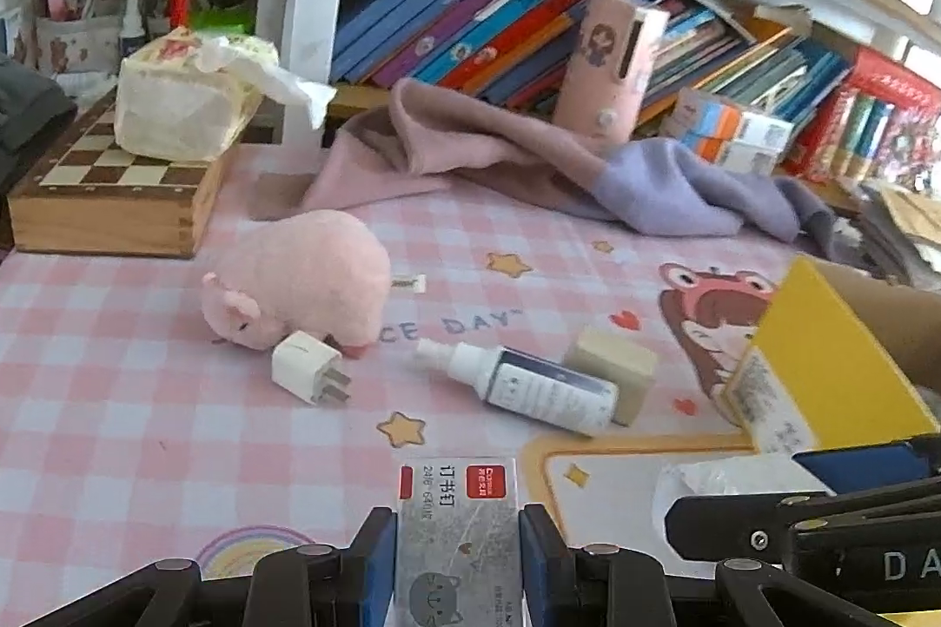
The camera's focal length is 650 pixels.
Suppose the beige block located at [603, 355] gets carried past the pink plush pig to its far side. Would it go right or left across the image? left
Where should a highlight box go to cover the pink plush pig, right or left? left
